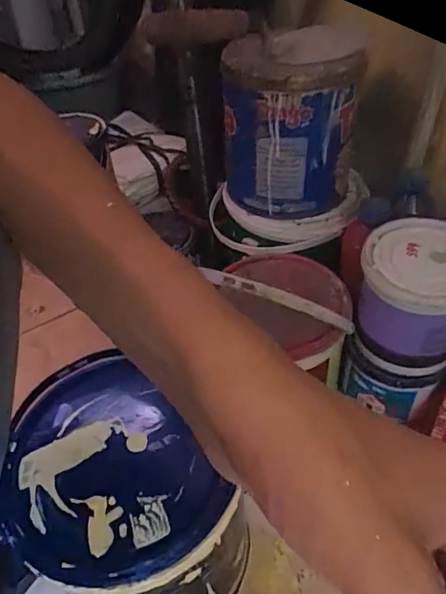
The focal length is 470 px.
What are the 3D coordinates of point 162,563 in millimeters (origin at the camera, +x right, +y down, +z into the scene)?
(-37, 166, 294)

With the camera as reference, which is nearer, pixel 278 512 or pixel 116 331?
pixel 278 512

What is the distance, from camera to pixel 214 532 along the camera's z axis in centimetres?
31.1

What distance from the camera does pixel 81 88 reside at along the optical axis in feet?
2.813

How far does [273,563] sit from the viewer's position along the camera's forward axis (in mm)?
459

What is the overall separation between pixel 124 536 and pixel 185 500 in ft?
0.145

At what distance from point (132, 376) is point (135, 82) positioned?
48.7cm

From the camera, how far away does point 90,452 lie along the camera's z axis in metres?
0.356

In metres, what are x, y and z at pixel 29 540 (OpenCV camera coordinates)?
(-0.128, 0.161, 0.313)

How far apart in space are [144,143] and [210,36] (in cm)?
37.3

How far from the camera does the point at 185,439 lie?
1.155ft

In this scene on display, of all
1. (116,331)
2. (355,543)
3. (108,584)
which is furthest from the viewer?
(108,584)

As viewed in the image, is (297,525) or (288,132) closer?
(297,525)

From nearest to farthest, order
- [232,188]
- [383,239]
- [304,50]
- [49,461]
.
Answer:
[49,461] → [383,239] → [304,50] → [232,188]

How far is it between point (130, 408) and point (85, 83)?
0.656 m

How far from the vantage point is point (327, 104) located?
1.465 ft

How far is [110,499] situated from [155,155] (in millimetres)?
614

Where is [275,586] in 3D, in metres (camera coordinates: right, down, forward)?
(0.050, 0.274, 0.448)

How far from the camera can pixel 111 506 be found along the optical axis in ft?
1.059

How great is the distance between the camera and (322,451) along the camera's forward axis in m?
0.146

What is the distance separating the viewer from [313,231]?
0.532m

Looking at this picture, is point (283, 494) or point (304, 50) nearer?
point (283, 494)

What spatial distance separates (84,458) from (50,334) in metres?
0.358
